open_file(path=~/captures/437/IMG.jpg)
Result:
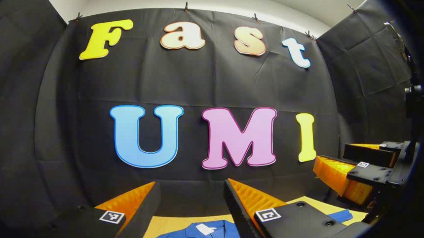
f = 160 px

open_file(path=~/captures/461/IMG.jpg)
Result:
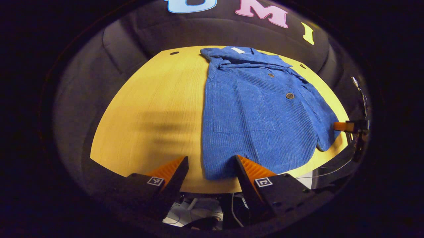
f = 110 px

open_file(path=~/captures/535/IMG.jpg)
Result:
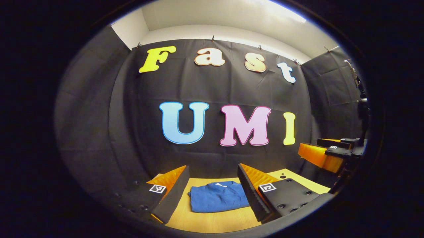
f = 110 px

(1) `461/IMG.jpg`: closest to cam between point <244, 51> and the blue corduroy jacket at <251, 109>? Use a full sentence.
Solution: Of the two, point <244, 51> and the blue corduroy jacket at <251, 109>, the one nearest the camera is the blue corduroy jacket at <251, 109>.
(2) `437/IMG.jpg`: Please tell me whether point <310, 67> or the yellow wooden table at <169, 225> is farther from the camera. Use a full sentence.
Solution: Comparing how far point <310, 67> and the yellow wooden table at <169, 225> are from the camera, the farther is point <310, 67>.
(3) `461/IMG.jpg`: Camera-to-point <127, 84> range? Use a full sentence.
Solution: By my estimate, point <127, 84> is 303 millimetres from the camera.
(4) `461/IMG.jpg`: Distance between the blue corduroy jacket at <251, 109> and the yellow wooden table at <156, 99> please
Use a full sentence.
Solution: The distance separating the blue corduroy jacket at <251, 109> and the yellow wooden table at <156, 99> is roughly 232 millimetres.
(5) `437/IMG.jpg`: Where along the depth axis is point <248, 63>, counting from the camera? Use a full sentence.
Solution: The z-distance from the camera to point <248, 63> is 756 millimetres.
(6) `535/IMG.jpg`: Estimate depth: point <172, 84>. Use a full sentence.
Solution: The distance between the lens and point <172, 84> is 668 millimetres.
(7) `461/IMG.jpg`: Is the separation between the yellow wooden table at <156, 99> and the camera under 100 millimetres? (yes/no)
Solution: no
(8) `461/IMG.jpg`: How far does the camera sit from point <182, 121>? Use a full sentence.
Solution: Along the camera's viewing axis, point <182, 121> is 201 millimetres out.
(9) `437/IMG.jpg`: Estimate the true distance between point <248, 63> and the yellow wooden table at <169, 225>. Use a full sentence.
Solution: As the crow flies, point <248, 63> to the yellow wooden table at <169, 225> is 970 millimetres.
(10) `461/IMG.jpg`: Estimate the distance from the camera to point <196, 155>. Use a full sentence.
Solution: The z-distance from the camera to point <196, 155> is 164 millimetres.
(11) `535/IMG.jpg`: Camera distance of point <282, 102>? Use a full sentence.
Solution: The depth of point <282, 102> is 700 millimetres.
